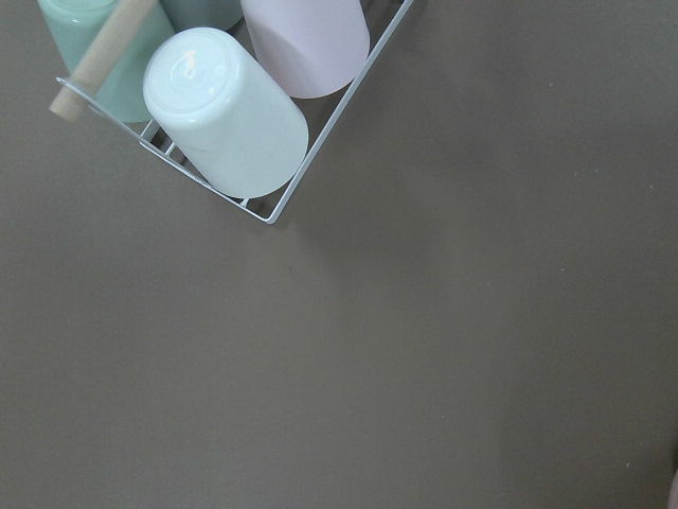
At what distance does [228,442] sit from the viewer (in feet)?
1.241

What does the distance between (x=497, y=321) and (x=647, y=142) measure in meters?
0.177

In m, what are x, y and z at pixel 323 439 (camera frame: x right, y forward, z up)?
(-0.012, 0.371, -0.137)

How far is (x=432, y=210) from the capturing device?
0.382 metres

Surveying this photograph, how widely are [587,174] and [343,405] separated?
0.254 m

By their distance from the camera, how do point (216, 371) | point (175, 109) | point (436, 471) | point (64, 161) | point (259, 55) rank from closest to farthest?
point (175, 109) < point (259, 55) < point (436, 471) < point (216, 371) < point (64, 161)

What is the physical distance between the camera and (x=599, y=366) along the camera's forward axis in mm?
357

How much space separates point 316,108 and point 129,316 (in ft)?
0.740

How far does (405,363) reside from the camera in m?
0.371

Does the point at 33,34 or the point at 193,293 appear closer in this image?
the point at 193,293

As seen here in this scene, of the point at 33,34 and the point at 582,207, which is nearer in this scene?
the point at 582,207

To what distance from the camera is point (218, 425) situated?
0.380 metres

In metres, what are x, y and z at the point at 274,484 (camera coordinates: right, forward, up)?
(-0.049, 0.371, -0.171)

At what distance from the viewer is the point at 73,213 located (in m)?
0.411

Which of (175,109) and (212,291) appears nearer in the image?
(175,109)

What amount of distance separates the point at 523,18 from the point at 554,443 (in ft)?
1.069

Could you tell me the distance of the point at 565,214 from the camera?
0.371 meters

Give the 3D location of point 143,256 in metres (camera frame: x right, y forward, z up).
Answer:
(-0.159, 0.401, 0.001)

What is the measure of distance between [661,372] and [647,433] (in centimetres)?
4.4

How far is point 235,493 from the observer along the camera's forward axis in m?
0.373

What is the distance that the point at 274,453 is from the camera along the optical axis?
14.71 inches

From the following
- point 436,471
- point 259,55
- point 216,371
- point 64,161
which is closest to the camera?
point 259,55

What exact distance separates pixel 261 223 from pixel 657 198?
0.301 metres
